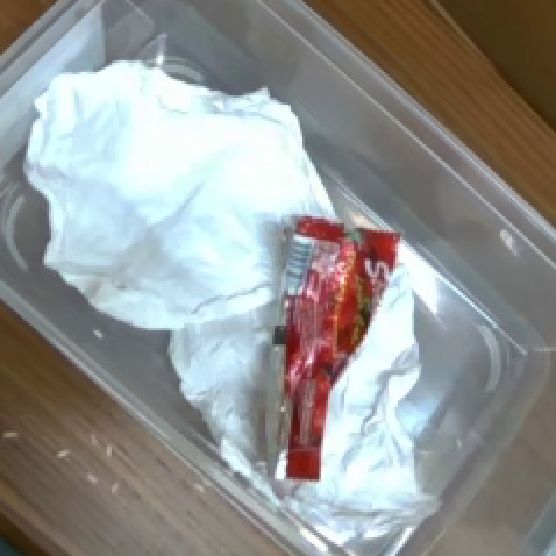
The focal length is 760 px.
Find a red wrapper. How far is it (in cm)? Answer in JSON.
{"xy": [340, 259], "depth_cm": 40.1}
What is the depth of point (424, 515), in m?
0.414
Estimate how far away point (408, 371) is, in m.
0.415
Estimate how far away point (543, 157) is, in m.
0.488
